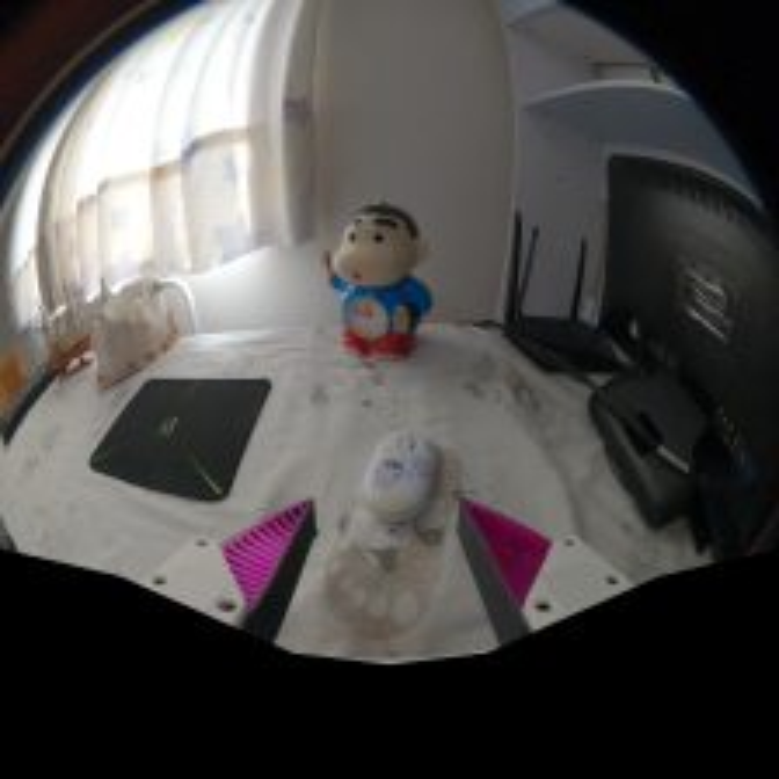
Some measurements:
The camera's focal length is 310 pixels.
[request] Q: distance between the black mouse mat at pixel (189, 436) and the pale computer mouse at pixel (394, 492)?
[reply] The estimated distance from the pale computer mouse at pixel (394, 492) to the black mouse mat at pixel (189, 436) is 25.6 centimeters.
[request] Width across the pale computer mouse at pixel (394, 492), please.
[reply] The width of the pale computer mouse at pixel (394, 492) is 6.6 centimeters.
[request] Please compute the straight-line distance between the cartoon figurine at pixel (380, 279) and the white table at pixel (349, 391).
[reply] The real-world distance between the cartoon figurine at pixel (380, 279) and the white table at pixel (349, 391) is approximately 14.8 centimeters.
